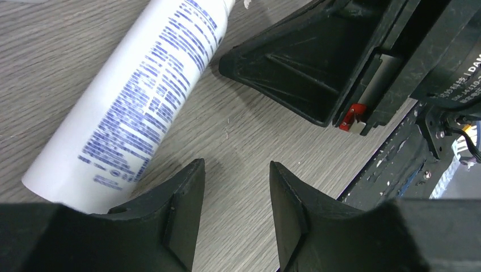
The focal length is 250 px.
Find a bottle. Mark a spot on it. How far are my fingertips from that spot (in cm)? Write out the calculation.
Where the fingertips would meet: at (236, 167), depth ≈ 14.9 cm
Bottle: at (85, 170), depth ≈ 10.0 cm
Ahead = object depth − fingertip depth = 10.0 − 14.9 = -4.9 cm
Right of the fingertips ≈ -6.1 cm
Down from the fingertips ≈ -0.4 cm
Total distance = √(ahead² + right² + down²) = √((-4.9)² + (-6.1)² + (-0.4)²) = 7.8 cm
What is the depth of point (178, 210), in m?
0.09
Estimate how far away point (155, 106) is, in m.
0.11
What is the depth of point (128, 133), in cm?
10.7
